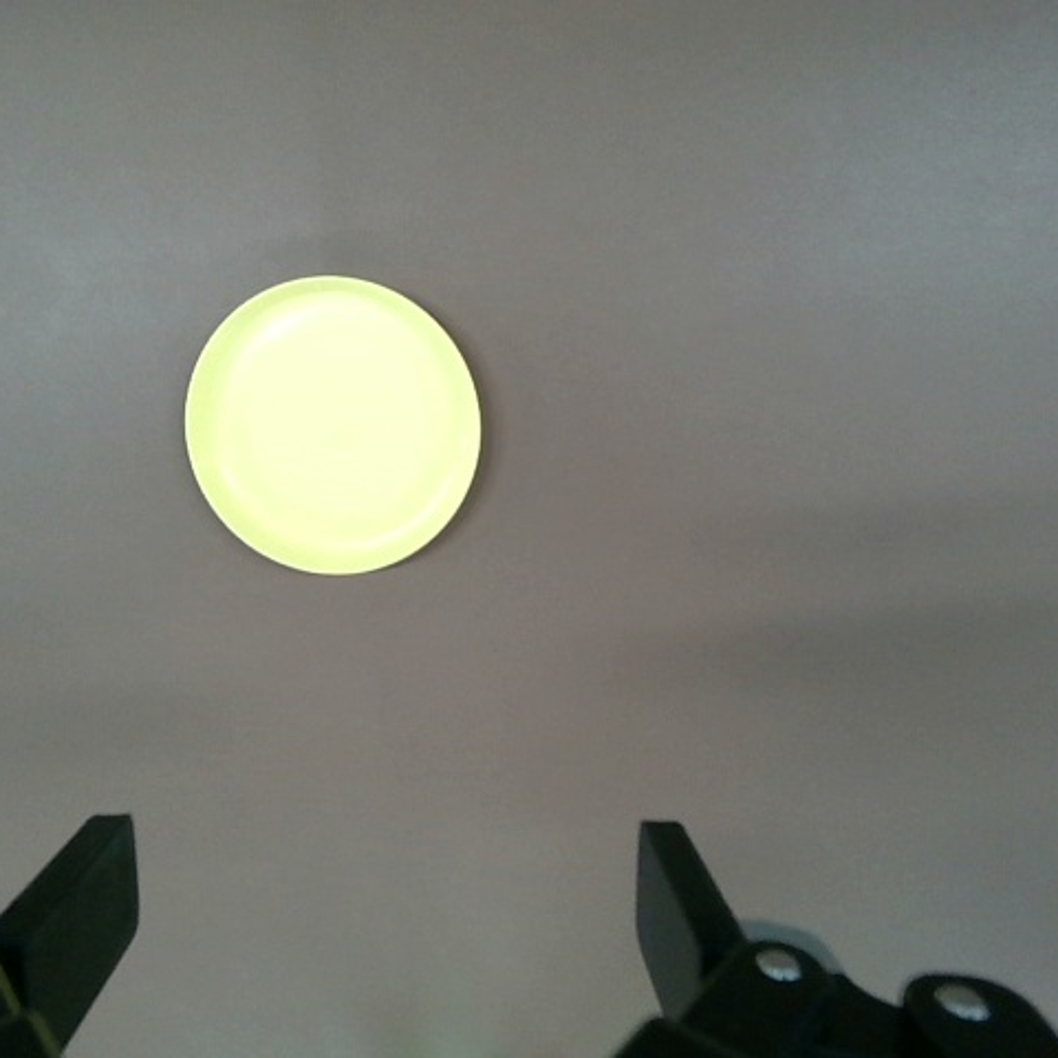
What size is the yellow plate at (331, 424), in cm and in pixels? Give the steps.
Physical span ≈ 18.5 cm
Edge pixels: (227, 319), (437, 530)
Span in the image = √((437 − 227)² + (530 − 319)²) = 298 px
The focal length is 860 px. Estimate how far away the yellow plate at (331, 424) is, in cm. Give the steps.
Depth = focal length × physical span ÷ span in the image = 860 × 18.5 ÷ 298 = 53.4 cm
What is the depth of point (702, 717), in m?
0.58
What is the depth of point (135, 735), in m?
0.60
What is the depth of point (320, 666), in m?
0.58
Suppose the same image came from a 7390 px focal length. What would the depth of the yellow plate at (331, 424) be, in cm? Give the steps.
Depth = focal length × physical span ÷ span in the image = 7390 × 18.5 ÷ 298 = 458.8 cm
